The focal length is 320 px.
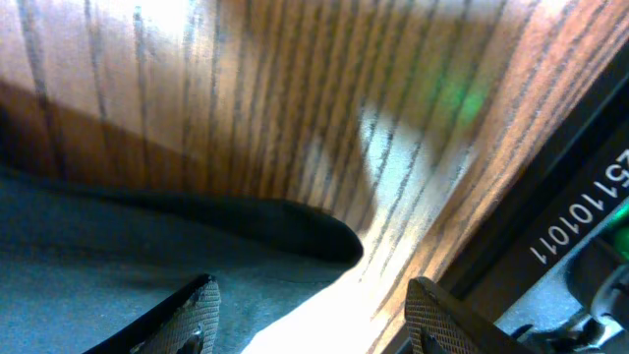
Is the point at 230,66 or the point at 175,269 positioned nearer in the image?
the point at 230,66

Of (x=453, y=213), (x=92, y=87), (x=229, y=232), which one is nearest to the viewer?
(x=92, y=87)

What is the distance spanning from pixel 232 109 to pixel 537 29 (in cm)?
7.5

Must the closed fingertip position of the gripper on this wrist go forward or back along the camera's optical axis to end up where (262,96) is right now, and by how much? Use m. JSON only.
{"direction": "back", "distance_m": 0.021}

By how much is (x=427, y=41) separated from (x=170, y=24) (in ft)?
0.182

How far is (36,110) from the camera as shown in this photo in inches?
2.63

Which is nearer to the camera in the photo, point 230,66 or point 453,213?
point 230,66

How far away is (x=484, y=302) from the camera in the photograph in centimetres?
10.3

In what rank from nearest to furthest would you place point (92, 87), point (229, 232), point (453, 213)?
point (92, 87), point (229, 232), point (453, 213)

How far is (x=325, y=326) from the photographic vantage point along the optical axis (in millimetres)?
140

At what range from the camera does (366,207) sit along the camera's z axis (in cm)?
10.1

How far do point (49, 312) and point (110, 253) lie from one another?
1.44 inches

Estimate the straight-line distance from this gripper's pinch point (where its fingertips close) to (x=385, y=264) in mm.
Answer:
38

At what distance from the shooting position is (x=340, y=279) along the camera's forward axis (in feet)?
0.398

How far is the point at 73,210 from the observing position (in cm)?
7.6

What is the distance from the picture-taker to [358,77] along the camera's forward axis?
75 millimetres

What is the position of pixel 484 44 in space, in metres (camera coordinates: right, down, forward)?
(0.041, -0.031, 0.076)

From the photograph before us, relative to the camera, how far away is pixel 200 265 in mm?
94

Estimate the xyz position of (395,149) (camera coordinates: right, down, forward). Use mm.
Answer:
(24, -7, 90)

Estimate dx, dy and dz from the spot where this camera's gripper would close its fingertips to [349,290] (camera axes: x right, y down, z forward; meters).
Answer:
(0.015, 0.011, 0.032)

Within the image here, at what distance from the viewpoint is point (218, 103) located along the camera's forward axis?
0.073 m

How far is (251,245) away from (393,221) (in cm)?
4.8

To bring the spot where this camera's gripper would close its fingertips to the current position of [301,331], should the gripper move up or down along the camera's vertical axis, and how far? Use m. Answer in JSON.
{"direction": "down", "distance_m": 0.034}

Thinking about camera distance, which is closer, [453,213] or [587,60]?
[587,60]

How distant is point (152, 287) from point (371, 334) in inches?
3.26

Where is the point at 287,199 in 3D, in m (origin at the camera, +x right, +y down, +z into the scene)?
(-0.007, 0.007, 0.093)
